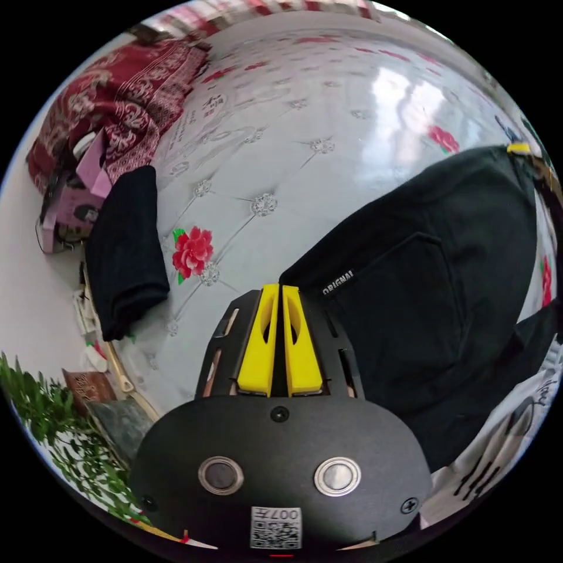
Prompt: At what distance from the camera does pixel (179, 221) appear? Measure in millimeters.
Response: 197 mm

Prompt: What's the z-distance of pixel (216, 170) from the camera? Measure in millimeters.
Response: 186 mm

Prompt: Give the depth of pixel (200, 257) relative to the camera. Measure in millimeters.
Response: 185 mm

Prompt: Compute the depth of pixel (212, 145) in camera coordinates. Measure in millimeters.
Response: 192 mm

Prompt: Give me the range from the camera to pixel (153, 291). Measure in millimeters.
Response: 150 mm

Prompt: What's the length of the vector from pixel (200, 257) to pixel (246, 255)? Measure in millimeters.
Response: 63 mm

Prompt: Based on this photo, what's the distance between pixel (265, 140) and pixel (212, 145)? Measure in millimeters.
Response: 99 mm

